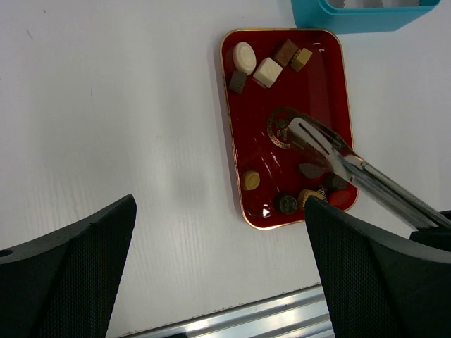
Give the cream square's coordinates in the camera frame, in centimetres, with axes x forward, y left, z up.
(33.3, -5.2, 12.1)
